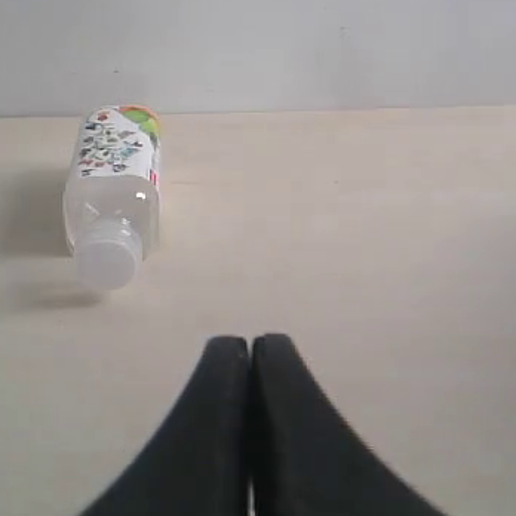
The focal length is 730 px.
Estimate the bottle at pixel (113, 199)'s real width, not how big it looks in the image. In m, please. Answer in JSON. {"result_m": 0.06}
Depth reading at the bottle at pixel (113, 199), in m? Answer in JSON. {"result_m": 0.45}
